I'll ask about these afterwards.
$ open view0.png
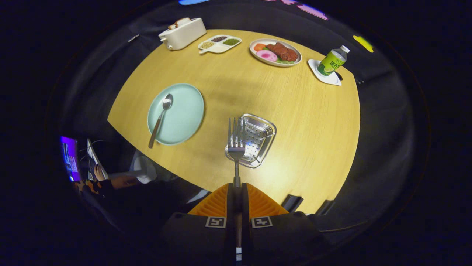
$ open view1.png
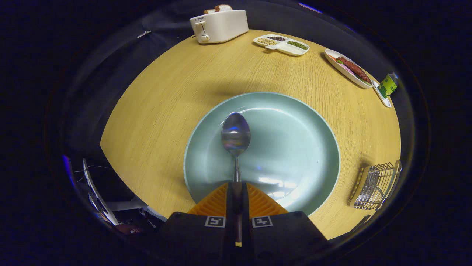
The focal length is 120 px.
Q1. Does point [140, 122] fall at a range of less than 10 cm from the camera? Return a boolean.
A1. False

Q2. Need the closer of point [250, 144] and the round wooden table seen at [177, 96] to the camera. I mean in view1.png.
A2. point [250, 144]

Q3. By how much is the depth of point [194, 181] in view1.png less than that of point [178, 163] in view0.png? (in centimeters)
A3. 18.3

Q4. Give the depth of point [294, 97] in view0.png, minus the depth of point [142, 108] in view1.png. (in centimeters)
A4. 9.3

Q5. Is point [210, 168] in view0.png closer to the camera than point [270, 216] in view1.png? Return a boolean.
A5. False

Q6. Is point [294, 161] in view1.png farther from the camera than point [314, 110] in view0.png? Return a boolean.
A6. False

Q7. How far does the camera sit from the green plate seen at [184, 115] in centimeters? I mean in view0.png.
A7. 33.2

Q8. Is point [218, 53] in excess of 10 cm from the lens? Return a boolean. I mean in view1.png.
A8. True

